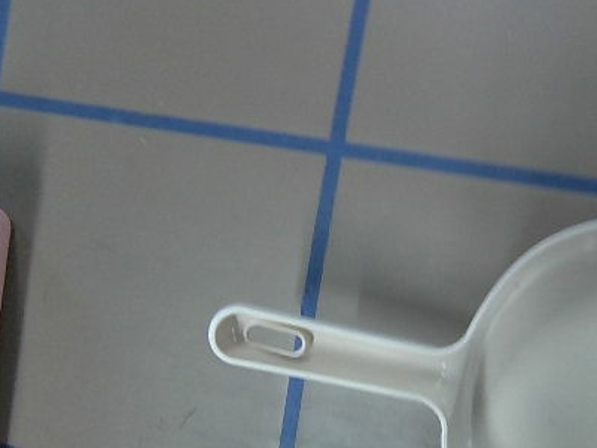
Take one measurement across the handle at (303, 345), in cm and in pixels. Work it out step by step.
True size: about 15.7 cm
Endpoints: (210, 321), (456, 385)
Size in pixels = sqrt((456 - 210)^2 + (385 - 321)^2) = 254 px
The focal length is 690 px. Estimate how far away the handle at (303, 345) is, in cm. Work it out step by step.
Distance = focal length * true size / size in pixels = 690 * 15.7 / 254 = 42.6 cm
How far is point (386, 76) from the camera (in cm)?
44.0
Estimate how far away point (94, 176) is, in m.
0.459
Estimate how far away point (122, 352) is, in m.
0.452
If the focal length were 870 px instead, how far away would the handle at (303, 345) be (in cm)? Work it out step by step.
Distance = focal length * true size / size in pixels = 870 * 15.7 / 254 = 53.8 cm
